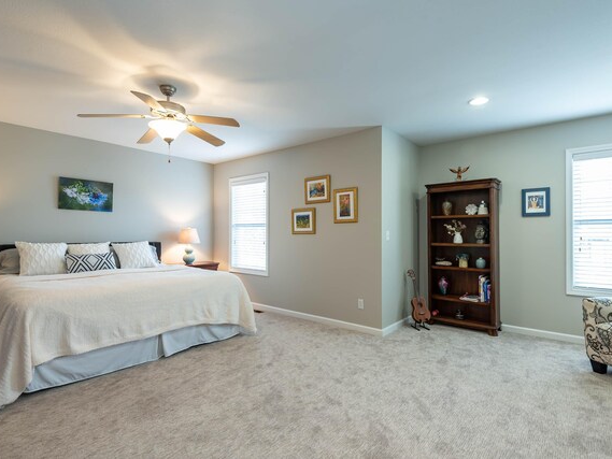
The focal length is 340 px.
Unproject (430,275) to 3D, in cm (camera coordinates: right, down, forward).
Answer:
(166, 61, 440)

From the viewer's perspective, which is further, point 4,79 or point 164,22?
point 4,79

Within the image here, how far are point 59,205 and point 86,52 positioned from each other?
2696 millimetres

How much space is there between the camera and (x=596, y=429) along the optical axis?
77.8 inches

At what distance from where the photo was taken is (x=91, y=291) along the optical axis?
2.81 meters

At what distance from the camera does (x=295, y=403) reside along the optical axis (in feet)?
7.65

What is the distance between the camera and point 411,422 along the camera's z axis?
2074 mm

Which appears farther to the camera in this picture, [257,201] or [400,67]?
[257,201]

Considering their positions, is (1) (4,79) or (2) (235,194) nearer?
(1) (4,79)

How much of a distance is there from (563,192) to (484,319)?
1.72 meters

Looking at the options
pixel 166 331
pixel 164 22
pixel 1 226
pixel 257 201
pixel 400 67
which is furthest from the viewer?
pixel 257 201

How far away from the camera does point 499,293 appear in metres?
4.04

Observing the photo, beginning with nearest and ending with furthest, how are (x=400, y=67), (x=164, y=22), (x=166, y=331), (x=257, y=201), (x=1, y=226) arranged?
(x=164, y=22)
(x=400, y=67)
(x=166, y=331)
(x=1, y=226)
(x=257, y=201)

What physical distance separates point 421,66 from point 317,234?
8.15 ft

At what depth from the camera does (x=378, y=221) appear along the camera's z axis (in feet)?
12.7

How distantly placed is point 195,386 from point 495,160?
4077 millimetres

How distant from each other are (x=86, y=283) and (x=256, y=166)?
297 centimetres

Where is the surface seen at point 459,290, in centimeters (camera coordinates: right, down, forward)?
(203, 81, 437)

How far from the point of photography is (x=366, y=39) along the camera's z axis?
2.17 metres

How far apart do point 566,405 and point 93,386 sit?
3449 mm

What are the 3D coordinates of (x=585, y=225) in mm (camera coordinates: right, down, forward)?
(3028, -46, 3560)

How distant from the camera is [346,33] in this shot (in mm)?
2122

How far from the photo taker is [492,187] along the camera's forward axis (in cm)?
383
